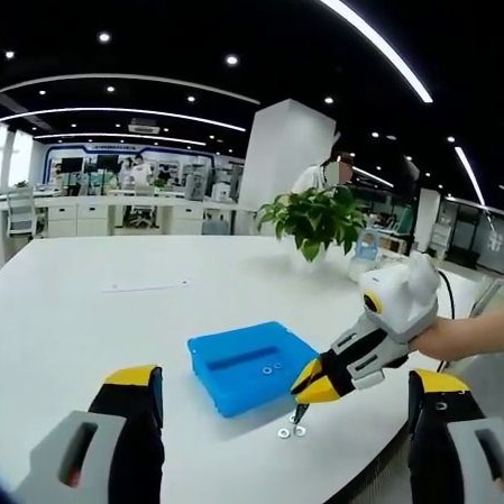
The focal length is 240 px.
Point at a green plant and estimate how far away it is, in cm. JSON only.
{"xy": [321, 218], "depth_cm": 76.7}
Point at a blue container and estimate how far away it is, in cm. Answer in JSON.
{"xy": [248, 366], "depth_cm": 34.9}
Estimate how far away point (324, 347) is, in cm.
44.1
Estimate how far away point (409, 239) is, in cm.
204.9
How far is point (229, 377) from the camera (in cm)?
31.4
